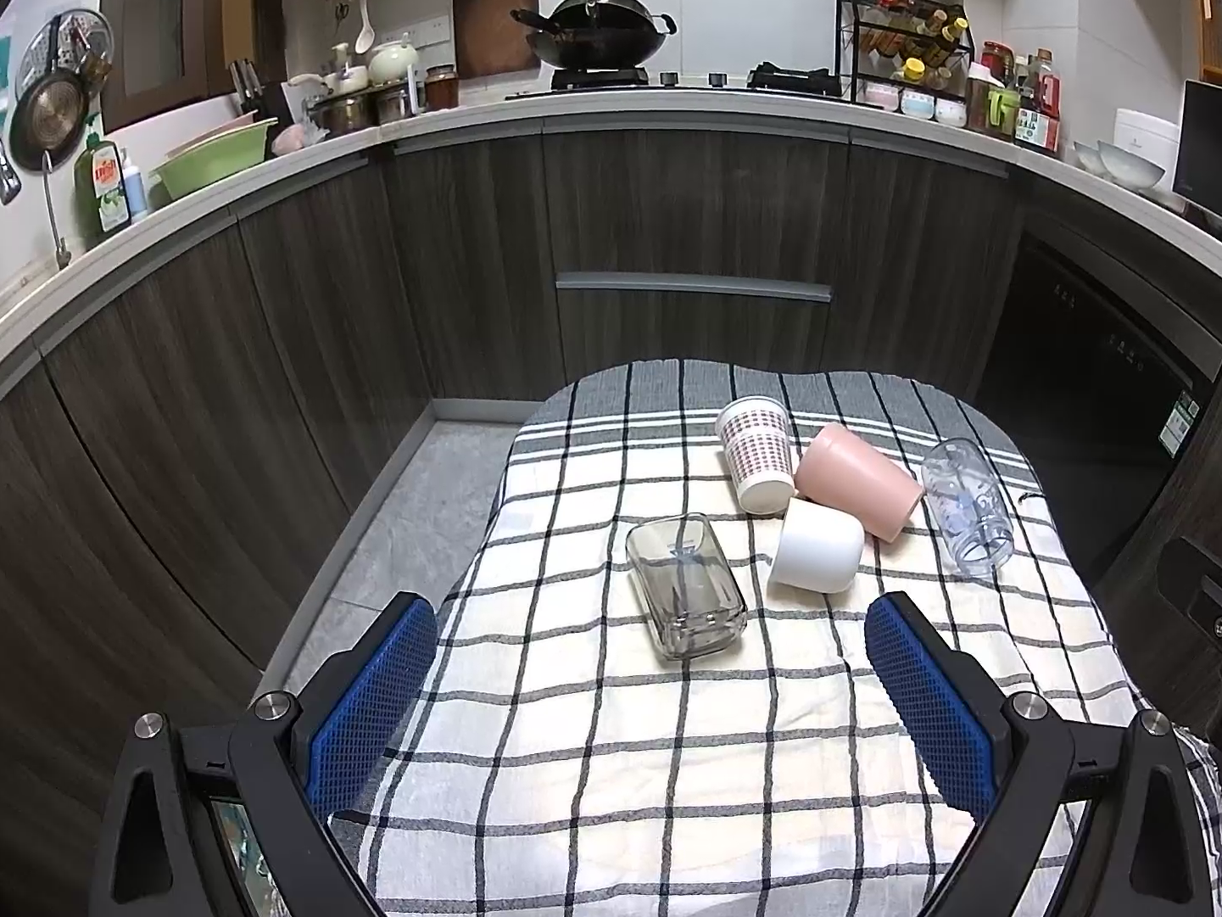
**Question:** Which edge of the photo, left or right, is the white cup near (818, 552) nearer to?
**Answer:** Right.

**Question:** If a printed copy of the photo were rotated by 180 degrees once, where would the pink cup near (842, 472) be, right or left?
**Answer:** Left.

